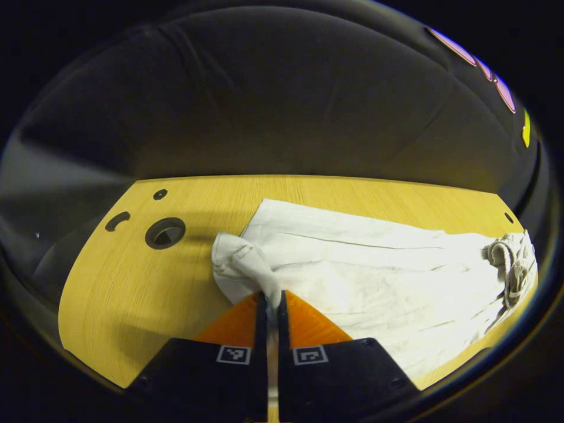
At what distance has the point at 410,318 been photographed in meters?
0.11

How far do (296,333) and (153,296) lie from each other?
0.13 m

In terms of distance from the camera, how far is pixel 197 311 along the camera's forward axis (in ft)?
0.39

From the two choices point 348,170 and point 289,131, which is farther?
point 348,170

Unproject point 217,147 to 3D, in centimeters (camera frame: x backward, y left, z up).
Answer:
(-21.5, 8.1, 9.2)

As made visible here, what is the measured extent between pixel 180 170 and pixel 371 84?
11.01 inches

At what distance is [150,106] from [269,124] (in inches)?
5.63

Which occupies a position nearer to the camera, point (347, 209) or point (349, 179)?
point (347, 209)

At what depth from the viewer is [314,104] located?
0.16m

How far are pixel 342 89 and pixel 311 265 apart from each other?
0.630 ft

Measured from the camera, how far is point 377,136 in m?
0.20

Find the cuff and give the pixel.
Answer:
[242, 264]

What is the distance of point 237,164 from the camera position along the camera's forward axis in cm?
24.5

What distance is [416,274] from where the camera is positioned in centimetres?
14.0

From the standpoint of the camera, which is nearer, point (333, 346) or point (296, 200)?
point (333, 346)

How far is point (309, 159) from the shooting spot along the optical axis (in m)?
0.24

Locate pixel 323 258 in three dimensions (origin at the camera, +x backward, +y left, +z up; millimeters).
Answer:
(-160, -37, -47)

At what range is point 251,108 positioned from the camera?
0.17 metres
